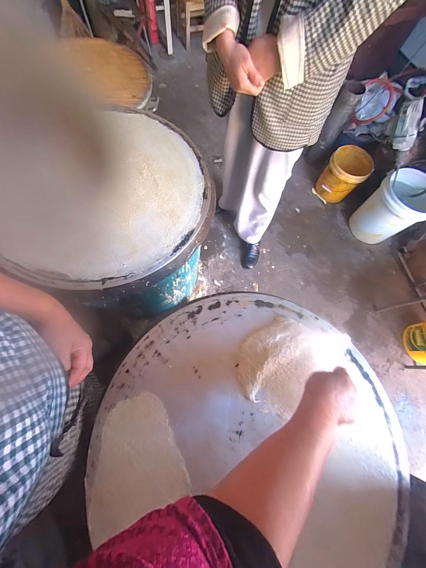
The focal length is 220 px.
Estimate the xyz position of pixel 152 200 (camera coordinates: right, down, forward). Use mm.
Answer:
(-170, -233, 620)

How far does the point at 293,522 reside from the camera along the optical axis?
205 millimetres

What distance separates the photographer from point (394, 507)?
1.419ft

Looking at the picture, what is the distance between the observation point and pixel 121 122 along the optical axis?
0.713m

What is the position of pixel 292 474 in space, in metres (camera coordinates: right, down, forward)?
(0.082, 0.197, 0.230)

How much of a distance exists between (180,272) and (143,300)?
0.572 feet

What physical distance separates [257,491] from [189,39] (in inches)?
113.26

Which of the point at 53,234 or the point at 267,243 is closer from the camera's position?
the point at 53,234

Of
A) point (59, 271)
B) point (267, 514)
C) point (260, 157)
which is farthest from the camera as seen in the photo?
point (260, 157)

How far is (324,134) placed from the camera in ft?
4.779

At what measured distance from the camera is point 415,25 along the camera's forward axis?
113.8cm

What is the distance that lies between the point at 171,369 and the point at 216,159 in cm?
160.6

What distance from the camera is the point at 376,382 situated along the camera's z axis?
0.518 m

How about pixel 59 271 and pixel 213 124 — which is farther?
pixel 213 124

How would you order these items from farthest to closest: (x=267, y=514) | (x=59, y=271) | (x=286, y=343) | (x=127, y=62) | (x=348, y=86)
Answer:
1. (x=348, y=86)
2. (x=127, y=62)
3. (x=59, y=271)
4. (x=286, y=343)
5. (x=267, y=514)

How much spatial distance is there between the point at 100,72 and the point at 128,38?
3.701 feet

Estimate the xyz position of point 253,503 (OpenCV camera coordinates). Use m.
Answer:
(0.037, 0.201, 0.203)

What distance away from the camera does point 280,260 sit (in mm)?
1446

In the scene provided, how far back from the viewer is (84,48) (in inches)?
45.45

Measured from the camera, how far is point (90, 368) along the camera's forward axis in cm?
37.8

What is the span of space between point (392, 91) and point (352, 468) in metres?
1.974

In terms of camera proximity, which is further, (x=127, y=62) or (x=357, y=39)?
(x=127, y=62)

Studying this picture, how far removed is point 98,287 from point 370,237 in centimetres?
164.0
